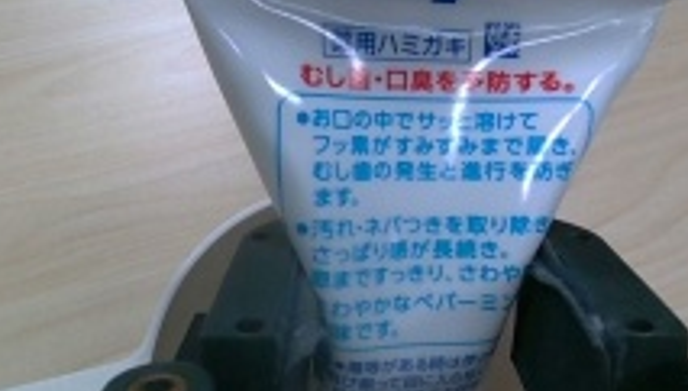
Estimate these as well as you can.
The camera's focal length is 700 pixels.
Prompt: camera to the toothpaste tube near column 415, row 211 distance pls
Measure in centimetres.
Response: 8.5

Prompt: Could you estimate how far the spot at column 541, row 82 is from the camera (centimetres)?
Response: 8.6

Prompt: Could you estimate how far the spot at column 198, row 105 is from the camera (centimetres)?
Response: 27.8

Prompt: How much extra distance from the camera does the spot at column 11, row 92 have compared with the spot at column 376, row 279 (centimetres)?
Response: 18.1

